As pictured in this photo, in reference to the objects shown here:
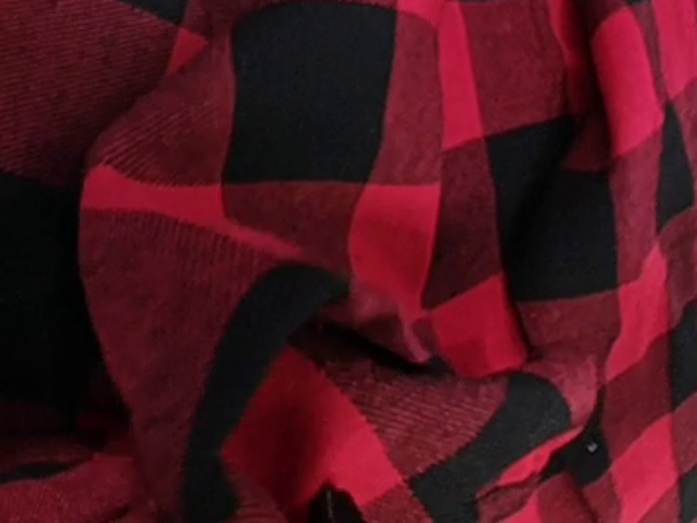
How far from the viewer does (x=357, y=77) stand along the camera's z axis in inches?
5.11

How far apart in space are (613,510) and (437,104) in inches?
6.67

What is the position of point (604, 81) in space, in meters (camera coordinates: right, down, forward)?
(0.077, -0.051, 0.185)

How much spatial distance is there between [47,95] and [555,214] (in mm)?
141

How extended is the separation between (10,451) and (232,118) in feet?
0.25

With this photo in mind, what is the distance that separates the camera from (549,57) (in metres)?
0.20

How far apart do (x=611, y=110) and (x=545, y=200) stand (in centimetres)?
3.3

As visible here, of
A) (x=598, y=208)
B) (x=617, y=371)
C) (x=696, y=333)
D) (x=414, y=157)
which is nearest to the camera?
(x=414, y=157)

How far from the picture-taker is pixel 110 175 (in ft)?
0.33

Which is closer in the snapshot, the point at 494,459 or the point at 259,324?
the point at 259,324

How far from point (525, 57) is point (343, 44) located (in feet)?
0.29

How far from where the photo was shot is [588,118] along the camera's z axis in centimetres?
19.9

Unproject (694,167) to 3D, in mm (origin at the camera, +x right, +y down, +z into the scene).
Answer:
(140, -34, 243)

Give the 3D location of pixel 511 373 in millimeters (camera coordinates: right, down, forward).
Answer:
(41, 29, 165)

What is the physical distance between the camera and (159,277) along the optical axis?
0.10 m

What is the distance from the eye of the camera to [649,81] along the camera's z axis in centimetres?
18.8

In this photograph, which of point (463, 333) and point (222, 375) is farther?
point (463, 333)

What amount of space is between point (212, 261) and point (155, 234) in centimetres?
1.0

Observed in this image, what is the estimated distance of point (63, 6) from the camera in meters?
0.10

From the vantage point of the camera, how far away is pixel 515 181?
0.636 ft

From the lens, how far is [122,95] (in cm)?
11.3

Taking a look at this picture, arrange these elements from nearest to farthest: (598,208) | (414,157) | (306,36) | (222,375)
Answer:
(222,375) → (306,36) → (414,157) → (598,208)

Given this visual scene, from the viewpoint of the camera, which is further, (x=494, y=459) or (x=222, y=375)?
(x=494, y=459)
